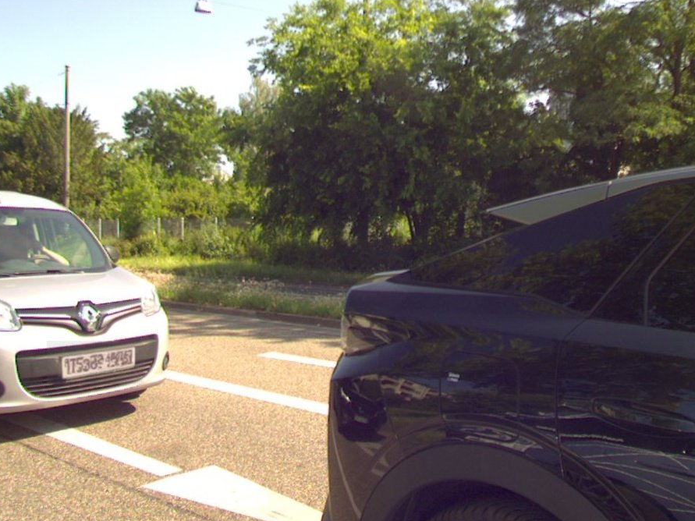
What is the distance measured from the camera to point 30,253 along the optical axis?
7273 mm

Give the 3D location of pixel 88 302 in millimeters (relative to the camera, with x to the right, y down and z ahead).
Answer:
(-1847, 285, 5564)

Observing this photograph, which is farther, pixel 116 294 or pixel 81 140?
pixel 81 140

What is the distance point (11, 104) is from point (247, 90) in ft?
74.1

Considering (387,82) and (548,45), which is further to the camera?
(387,82)

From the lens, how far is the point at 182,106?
2498 inches

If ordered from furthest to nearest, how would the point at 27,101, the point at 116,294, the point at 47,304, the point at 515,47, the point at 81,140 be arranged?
the point at 27,101 → the point at 81,140 → the point at 515,47 → the point at 116,294 → the point at 47,304

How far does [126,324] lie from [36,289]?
2.22 ft

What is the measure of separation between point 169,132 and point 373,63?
41.4 meters

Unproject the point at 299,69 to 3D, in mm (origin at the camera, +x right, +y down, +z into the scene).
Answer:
(-1437, -5676, 23441)

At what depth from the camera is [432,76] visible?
894 inches

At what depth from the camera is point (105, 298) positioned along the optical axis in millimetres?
5729

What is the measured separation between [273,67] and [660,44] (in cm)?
1196

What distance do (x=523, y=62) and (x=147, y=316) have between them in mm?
16819

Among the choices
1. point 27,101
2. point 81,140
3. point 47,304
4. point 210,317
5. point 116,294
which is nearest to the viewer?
point 47,304

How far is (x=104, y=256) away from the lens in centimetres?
690

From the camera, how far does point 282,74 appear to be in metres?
25.7

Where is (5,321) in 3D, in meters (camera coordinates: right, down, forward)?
(-2.41, 0.41, 5.48)

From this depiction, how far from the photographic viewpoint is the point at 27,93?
2242 inches

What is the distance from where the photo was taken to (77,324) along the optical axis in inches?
214

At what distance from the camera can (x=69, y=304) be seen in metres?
5.48

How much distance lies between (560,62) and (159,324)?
48.1 feet

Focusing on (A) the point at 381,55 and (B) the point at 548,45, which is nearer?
(B) the point at 548,45
